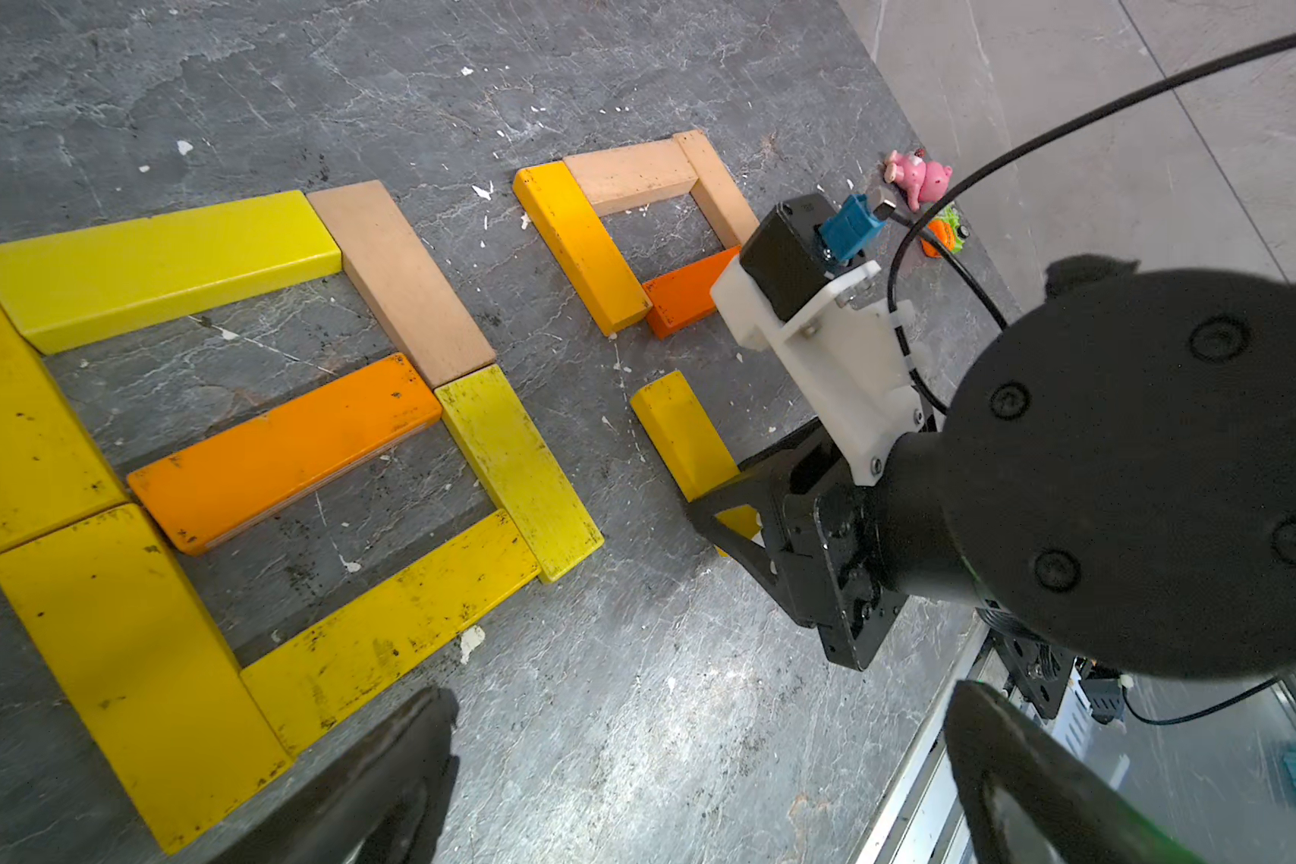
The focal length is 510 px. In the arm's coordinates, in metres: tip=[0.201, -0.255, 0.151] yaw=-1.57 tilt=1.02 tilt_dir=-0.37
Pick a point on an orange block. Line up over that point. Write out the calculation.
Orange block: at (253, 469)
Spot straight below the gripper: (531, 710)
Error right in the picture ≈ -0.106 m
Error up in the picture ≈ 0.069 m
Picture right, in the arm's axes = (cos(yaw), sin(yaw)) = (cos(-1.57), sin(-1.57)) = (0.001, -1.000)
Picture up, in the arm's axes = (-sin(yaw), cos(yaw)) = (1.000, 0.001)
Move = error right * picture right + error up * picture up = -0.106 * (0.001, -1.000) + 0.069 * (1.000, 0.001) = (0.069, 0.106) m
New position = tip + move = (0.201, -0.255) + (0.069, 0.106) = (0.270, -0.149) m
Length of the move = sqrt(0.069^2 + 0.106^2) = 0.126 m
Lined up before the move (within 0.02 m)? 0.126 >= 0.02, so no
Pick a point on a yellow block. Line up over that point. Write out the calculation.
Yellow block: at (121, 257)
Spot straight below the gripper: (531, 710)
Error right in the picture ≈ -0.158 m
Error up in the picture ≈ 0.128 m
Picture right, in the arm's axes = (cos(yaw), sin(yaw)) = (cos(-1.57), sin(-1.57)) = (0.001, -1.000)
Picture up, in the arm's axes = (-sin(yaw), cos(yaw)) = (1.000, 0.001)
Move = error right * picture right + error up * picture up = -0.158 * (0.001, -1.000) + 0.128 * (1.000, 0.001) = (0.128, 0.158) m
New position = tip + move = (0.201, -0.255) + (0.128, 0.158) = (0.329, -0.097) m
Length of the move = sqrt(0.128^2 + 0.158^2) = 0.203 m
Lined up before the move (within 0.02 m)? 0.203 >= 0.02, so no
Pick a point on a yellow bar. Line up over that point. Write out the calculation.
Yellow bar: at (323, 674)
Spot straight below the gripper: (531, 710)
Error right in the picture ≈ -0.071 m
Error up in the picture ≈ 0.011 m
Picture right, in the arm's axes = (cos(yaw), sin(yaw)) = (cos(-1.57), sin(-1.57)) = (0.001, -1.000)
Picture up, in the arm's axes = (-sin(yaw), cos(yaw)) = (1.000, 0.001)
Move = error right * picture right + error up * picture up = -0.071 * (0.001, -1.000) + 0.011 * (1.000, 0.001) = (0.011, 0.071) m
New position = tip + move = (0.201, -0.255) + (0.011, 0.071) = (0.212, -0.184) m
Length of the move = sqrt(0.011^2 + 0.071^2) = 0.072 m
Lined up before the move (within 0.02 m)? 0.072 >= 0.02, so no
